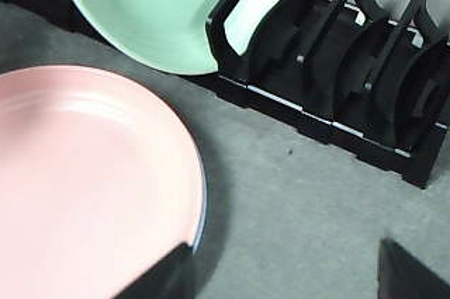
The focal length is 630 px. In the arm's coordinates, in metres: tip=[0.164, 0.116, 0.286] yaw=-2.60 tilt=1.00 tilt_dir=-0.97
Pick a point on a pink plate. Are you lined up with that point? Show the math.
Pink plate: at (27, 211)
Spot straight below the gripper: below the image
Offset right in the image ~ -0.186 m
Offset up in the image ~ 0.140 m
Image right, in the arm's axes = (cos(yaw), sin(yaw)) = (cos(-2.60), sin(-2.60)) = (-0.857, -0.516)
Image up, in the arm's axes = (-sin(yaw), cos(yaw)) = (0.516, -0.857)
Move = offset right * image right + offset up * image up = -0.186 * (-0.857, -0.516) + 0.140 * (0.516, -0.857) = (0.232, -0.024) m
New position = tip + move = (0.164, 0.116) + (0.232, -0.024) = (0.396, 0.092) m
Length of the move = sqrt(0.232**2 + (-0.024)**2) = 0.233 m
Lined up (within 0.02 m)? 0.233 >= 0.02, so no
